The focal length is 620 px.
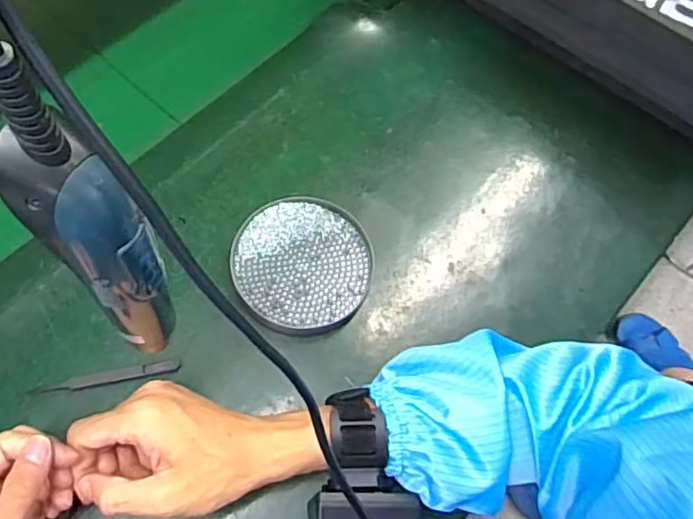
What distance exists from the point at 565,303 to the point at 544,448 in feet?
0.493

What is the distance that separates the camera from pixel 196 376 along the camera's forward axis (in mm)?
453

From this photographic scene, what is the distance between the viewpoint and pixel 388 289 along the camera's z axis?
1.625 ft

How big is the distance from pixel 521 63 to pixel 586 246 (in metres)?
0.207

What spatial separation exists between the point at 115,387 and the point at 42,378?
55 mm

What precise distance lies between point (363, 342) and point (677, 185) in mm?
330

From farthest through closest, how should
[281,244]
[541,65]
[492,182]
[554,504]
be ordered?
[541,65]
[492,182]
[281,244]
[554,504]

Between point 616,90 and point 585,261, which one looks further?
point 616,90

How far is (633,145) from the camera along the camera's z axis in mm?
595

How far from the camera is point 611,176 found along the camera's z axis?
584mm

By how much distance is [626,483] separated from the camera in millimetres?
322

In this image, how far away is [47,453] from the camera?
1.141 ft

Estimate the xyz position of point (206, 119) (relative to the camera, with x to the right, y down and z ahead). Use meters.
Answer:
(-0.131, -0.131, 0.558)

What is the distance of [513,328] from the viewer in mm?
498

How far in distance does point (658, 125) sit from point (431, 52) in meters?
0.219

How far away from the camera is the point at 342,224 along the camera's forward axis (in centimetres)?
51.5

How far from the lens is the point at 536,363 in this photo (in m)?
0.423

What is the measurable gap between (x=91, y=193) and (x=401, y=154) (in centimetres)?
38.8

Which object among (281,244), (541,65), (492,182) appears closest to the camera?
(281,244)

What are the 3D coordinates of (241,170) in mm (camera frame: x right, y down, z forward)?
(-94, -80, 537)

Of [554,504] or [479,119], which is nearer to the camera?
[554,504]

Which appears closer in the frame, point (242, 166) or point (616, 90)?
point (242, 166)

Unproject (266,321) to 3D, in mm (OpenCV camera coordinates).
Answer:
(-62, 47, 471)
